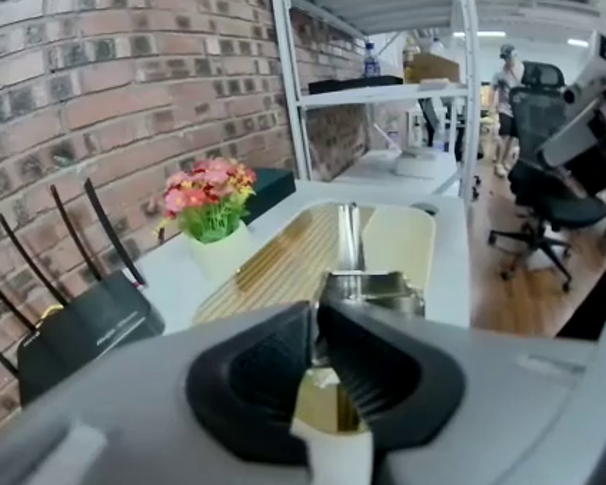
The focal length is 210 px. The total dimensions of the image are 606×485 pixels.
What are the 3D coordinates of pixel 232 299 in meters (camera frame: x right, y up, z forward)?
(-0.053, -0.044, 0.162)

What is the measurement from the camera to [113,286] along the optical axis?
0.297 metres

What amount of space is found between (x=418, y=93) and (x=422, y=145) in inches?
32.61

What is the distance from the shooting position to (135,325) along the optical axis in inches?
9.40

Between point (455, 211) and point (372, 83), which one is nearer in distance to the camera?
point (455, 211)

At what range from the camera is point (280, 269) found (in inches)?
7.60

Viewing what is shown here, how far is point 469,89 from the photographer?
35.8 centimetres

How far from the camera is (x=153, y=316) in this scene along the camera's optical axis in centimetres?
26.8

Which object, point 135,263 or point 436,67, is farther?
point 436,67

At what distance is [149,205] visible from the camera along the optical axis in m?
0.427

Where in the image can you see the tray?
(415, 241)

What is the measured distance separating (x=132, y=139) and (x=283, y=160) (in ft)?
1.685

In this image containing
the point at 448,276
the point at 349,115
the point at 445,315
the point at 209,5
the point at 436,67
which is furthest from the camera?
the point at 349,115

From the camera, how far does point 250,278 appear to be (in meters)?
0.175

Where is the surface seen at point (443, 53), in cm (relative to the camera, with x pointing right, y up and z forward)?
(63.2, 79.8, 61.0)

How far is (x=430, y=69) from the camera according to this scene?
1.624 feet

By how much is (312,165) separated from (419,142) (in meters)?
0.763

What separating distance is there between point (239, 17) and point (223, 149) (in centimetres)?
41.6
